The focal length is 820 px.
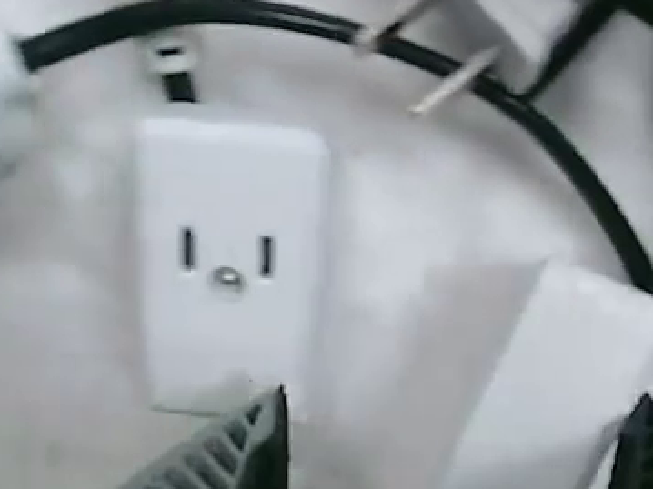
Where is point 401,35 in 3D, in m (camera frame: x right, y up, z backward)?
(0.012, 0.034, -0.136)

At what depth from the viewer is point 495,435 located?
0.130 meters

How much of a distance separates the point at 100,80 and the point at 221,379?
56mm

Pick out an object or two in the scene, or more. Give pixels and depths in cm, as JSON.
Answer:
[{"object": "outlet socket", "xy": [230, 257], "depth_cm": 13.4}]

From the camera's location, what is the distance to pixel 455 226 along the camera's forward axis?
14.3 cm

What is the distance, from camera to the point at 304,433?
15.8 centimetres

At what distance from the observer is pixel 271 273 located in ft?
0.440

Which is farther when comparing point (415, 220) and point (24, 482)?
point (24, 482)

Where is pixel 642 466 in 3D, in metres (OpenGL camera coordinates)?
(0.041, -0.029, -0.105)

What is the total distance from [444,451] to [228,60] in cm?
8.2

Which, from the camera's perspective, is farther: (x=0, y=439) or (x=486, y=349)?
(x=0, y=439)

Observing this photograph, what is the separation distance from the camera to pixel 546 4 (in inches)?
4.56

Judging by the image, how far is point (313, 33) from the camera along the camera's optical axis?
128 millimetres

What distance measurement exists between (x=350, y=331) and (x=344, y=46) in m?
0.051

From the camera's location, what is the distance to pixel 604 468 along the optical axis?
149 mm

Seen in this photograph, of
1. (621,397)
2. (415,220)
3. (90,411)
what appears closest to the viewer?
(621,397)

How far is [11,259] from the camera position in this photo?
15.8cm
